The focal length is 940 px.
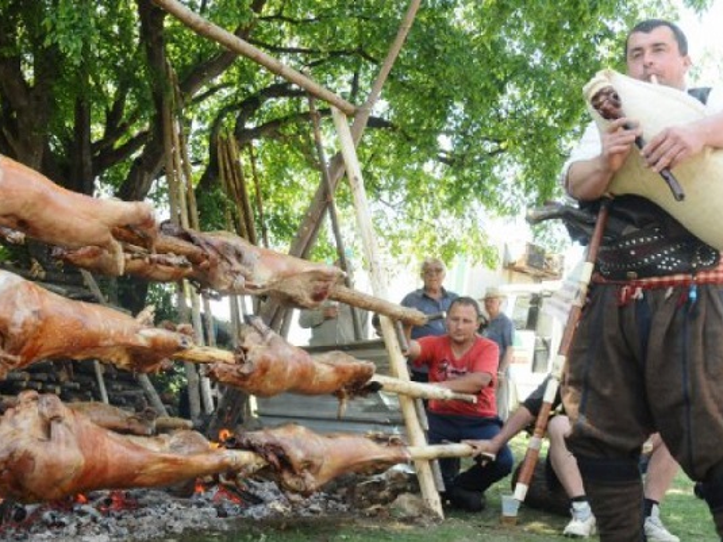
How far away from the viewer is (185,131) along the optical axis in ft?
32.3

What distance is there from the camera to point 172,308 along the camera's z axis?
12495 millimetres

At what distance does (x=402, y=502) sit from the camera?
567 cm

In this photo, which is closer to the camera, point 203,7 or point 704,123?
point 704,123

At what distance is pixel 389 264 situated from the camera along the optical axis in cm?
1835

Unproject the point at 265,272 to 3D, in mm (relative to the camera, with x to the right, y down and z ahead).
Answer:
(-413, 6, 4059)

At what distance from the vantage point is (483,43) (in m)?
11.0

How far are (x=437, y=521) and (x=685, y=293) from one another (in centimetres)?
294

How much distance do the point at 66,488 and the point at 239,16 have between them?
262 inches

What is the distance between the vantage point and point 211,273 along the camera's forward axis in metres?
3.81

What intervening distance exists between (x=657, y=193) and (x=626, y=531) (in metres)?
1.13

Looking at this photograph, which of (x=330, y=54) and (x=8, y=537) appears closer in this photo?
(x=8, y=537)

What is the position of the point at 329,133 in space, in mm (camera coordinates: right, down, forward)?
(-516, -2195, 14998)

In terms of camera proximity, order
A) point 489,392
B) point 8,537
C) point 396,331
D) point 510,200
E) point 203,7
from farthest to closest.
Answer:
point 510,200, point 203,7, point 489,392, point 396,331, point 8,537

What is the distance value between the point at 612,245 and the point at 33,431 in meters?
2.04

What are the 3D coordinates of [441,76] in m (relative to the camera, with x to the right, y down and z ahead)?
(0.90, -2.19, 10.61)

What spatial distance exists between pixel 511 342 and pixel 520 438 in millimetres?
5284

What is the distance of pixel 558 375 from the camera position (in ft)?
11.3

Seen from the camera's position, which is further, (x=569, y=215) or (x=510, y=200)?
(x=510, y=200)

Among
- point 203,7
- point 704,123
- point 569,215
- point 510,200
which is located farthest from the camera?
point 510,200

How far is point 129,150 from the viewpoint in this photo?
1303 centimetres

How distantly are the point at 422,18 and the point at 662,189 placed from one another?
26.5 feet

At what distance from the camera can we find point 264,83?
1373 cm
